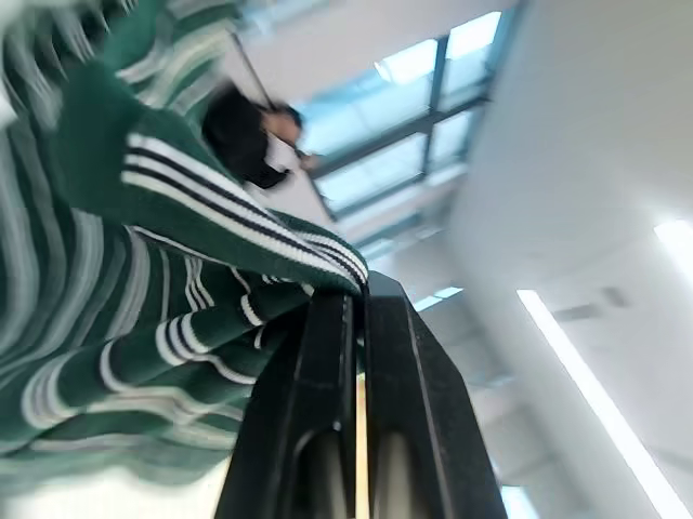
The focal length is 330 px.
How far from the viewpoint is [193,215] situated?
7.1 cm

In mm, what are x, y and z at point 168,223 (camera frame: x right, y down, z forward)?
(-40, -11, 72)

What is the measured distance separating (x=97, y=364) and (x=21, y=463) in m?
0.09

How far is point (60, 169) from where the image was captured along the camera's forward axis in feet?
0.25

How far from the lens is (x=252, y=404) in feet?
0.20

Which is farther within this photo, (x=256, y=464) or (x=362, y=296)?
(x=362, y=296)

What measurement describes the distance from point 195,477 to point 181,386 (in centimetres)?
9.1

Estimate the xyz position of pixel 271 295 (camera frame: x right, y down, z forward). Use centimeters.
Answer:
(-2.1, 0.6, 8.8)

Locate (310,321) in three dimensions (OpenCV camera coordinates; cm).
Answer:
(-0.8, 1.0, 6.9)

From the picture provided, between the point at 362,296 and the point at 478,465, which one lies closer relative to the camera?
the point at 478,465

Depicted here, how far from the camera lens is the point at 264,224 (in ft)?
0.24

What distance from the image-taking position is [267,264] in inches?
3.01

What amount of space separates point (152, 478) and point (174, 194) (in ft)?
0.50

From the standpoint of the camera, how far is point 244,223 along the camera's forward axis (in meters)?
0.07

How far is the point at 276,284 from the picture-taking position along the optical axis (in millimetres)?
90

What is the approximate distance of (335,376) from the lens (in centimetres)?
6.0

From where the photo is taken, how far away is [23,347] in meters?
0.14

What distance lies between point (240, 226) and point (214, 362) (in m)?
0.05

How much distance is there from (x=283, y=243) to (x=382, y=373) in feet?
0.12
